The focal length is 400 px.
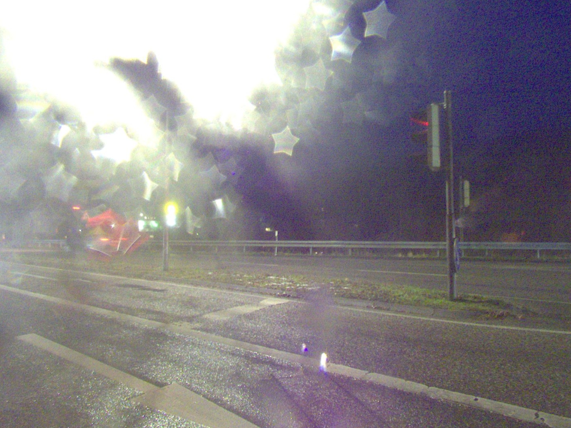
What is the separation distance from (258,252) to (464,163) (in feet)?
53.5

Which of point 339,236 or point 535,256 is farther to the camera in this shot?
point 339,236

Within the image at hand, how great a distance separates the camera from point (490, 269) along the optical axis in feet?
43.0

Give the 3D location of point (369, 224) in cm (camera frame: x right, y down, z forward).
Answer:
(515, 61, 2559)

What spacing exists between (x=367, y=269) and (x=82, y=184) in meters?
25.7

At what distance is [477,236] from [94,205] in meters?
27.1

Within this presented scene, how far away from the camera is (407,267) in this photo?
14060 mm

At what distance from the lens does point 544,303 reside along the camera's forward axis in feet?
24.7

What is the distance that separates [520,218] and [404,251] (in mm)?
7462

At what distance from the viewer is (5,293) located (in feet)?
28.3

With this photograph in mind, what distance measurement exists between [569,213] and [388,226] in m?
8.92

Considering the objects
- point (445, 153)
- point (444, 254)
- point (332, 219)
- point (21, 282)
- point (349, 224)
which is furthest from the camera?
point (349, 224)

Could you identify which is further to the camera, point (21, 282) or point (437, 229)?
point (437, 229)

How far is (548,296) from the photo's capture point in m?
8.17

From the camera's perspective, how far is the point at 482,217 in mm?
25027

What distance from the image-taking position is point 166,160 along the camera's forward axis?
475 inches

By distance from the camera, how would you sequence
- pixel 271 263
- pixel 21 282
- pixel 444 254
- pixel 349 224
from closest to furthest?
pixel 21 282, pixel 271 263, pixel 444 254, pixel 349 224

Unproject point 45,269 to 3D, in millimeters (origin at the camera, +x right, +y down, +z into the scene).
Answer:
(-8687, 1969, 13947)

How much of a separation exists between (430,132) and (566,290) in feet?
15.3

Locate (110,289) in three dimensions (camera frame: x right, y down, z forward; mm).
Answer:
(-4136, 1734, 9217)

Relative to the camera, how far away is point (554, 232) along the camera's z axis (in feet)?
74.5

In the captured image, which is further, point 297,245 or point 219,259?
point 297,245

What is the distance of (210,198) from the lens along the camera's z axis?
45022mm
